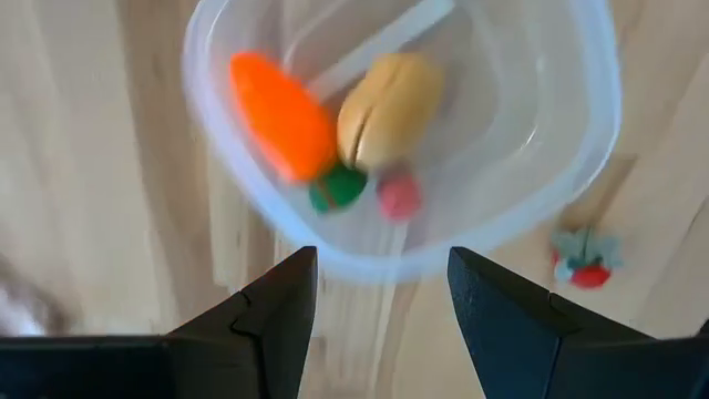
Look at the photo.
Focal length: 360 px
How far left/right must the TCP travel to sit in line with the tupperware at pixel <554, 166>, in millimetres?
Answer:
107 millimetres right, more or less.
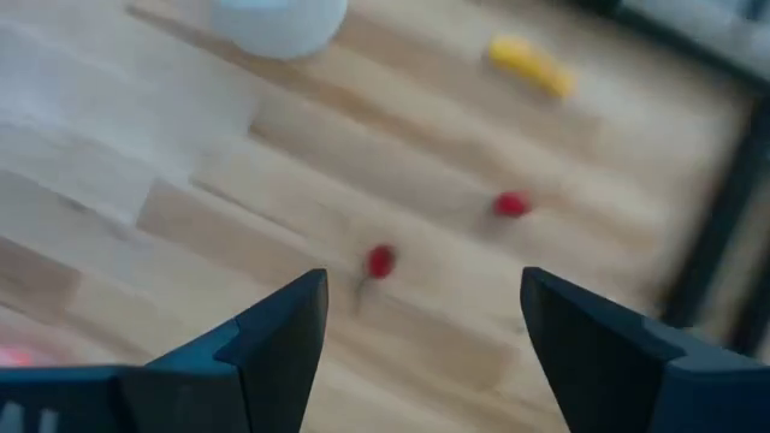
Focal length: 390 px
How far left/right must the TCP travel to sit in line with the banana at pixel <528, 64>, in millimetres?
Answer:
93 millimetres right, more or less.
